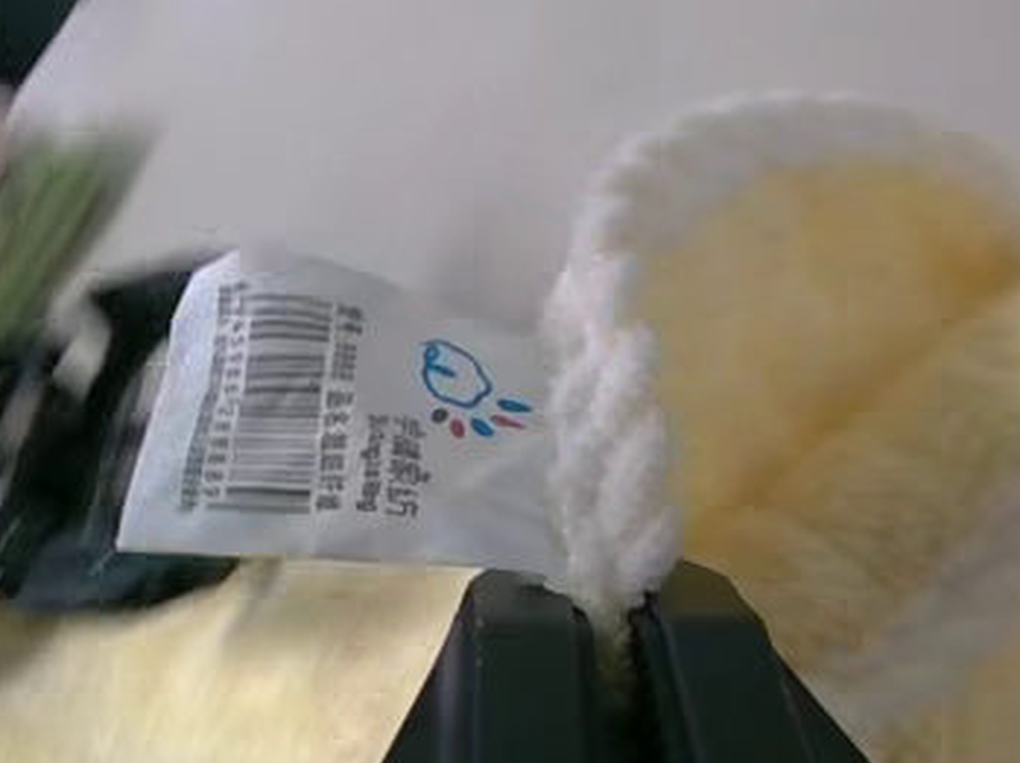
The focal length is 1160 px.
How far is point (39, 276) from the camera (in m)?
0.517
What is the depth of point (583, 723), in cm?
7.0
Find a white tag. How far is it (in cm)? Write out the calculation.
Location: (334, 416)
Edges: (340, 556), (360, 276)
Size in pixels = sqrt((360 - 340)**2 + (556 - 276)**2) = 281 px
Actual size ~ 3.4 cm
Depth = focal length * actual size / size in pixels = 1160 * 3.4 / 281 = 14.0 cm
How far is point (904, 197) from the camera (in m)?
0.136
